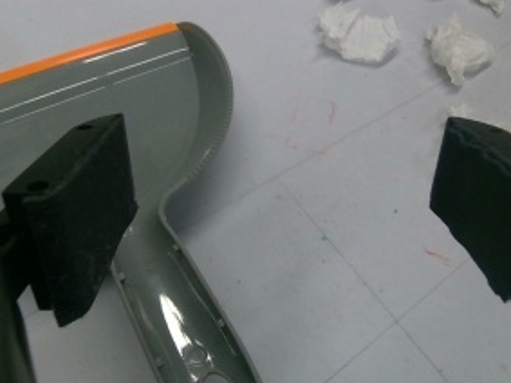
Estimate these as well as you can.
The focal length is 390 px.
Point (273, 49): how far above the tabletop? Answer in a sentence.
Its height is 0.0cm.
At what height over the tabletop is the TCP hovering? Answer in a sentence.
I'd estimate 9.4cm.
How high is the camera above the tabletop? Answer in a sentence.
The camera is at 18.1cm.
